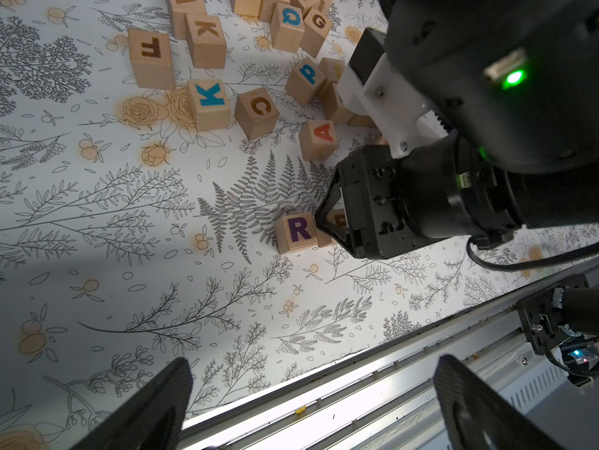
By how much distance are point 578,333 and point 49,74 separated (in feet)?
2.202

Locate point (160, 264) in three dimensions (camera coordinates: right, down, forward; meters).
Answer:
(-0.112, 0.030, 0.210)

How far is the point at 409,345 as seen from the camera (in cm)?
27.7

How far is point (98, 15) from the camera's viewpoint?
23.4cm

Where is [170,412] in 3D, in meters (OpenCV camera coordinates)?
(-0.044, 0.060, 0.088)

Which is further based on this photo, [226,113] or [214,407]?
[226,113]

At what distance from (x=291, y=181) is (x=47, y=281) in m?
0.204

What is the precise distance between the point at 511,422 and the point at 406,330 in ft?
0.787

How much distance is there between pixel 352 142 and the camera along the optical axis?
12.13 inches

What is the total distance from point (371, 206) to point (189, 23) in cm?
23.0

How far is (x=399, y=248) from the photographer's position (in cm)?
15.4

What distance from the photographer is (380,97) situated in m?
0.173

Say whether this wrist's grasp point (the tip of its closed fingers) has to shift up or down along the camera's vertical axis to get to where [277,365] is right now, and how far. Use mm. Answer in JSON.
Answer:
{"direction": "down", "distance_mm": 66}

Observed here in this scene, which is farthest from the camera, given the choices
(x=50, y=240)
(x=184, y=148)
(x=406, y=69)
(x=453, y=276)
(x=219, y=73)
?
(x=453, y=276)

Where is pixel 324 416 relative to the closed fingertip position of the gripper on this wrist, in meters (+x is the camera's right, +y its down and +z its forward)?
(0.019, 0.114, 0.135)

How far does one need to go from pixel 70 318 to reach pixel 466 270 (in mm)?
413

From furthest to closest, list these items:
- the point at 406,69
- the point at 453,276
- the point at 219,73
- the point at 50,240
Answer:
the point at 453,276
the point at 219,73
the point at 50,240
the point at 406,69

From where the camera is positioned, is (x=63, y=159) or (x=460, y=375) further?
(x=63, y=159)

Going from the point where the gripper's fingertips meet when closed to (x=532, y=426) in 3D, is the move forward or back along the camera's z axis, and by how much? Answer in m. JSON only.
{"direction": "back", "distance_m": 0.039}

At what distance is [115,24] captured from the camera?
0.782 feet

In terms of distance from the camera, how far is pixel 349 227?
0.542 feet

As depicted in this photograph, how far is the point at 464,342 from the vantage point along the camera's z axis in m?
0.306

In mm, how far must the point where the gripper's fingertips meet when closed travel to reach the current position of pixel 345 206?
97

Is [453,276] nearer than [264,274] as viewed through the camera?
No

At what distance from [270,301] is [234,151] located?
14.0 centimetres

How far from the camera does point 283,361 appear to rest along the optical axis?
0.227 metres

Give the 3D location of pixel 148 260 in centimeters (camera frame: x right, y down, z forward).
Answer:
(-12.0, 2.6, 20.7)
